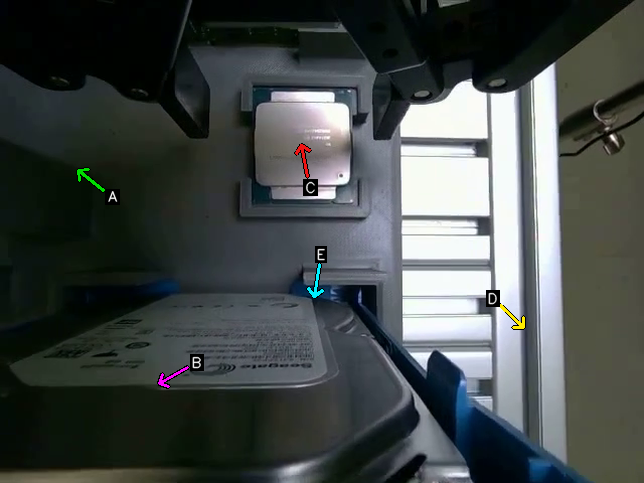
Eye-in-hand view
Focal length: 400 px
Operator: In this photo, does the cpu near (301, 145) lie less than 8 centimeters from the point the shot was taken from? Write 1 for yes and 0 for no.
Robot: 0
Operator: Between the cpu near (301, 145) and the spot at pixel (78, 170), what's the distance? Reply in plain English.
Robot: It's about 10.0 centimeters.
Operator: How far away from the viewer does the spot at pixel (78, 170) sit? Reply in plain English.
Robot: Roughly 17.4 centimeters.
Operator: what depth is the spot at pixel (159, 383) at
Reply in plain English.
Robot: The spot at pixel (159, 383) sits about 6.4 centimeters away.
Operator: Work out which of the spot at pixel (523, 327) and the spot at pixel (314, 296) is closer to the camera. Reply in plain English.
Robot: Going with the spot at pixel (314, 296).
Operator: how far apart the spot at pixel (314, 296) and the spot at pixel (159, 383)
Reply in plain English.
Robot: About 10.6 centimeters apart.
